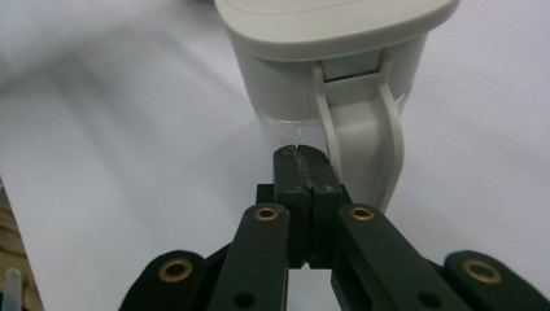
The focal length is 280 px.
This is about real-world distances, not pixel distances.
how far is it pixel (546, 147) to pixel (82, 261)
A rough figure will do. around 28 cm
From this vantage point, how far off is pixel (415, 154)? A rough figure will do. around 17 cm
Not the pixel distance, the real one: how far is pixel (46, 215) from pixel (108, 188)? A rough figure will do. around 5 cm
